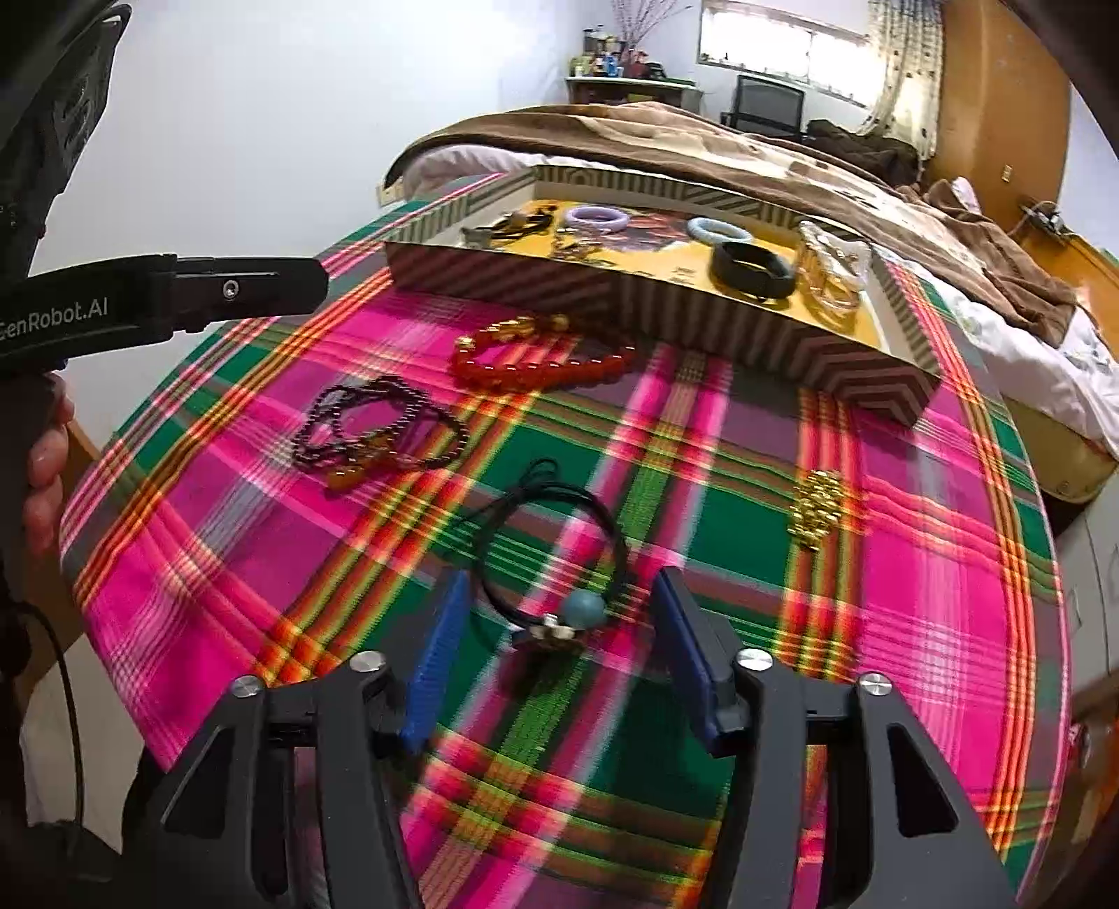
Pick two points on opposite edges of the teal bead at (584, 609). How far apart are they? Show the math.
Physical size ~ 1.2 cm
Edge pixels: (559, 609), (605, 609)
Size in pixels = 605 - 559 = 46 px
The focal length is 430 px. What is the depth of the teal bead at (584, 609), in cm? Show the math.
Depth = focal length * physical size / size in pixels = 430 * 1.2 / 46 = 11.2 cm
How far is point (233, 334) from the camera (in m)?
0.235
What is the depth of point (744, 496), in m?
0.147
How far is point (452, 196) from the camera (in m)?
0.396
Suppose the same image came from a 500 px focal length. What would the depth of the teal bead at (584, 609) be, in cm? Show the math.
Depth = focal length * physical size / size in pixels = 500 * 1.2 / 46 = 13.0 cm
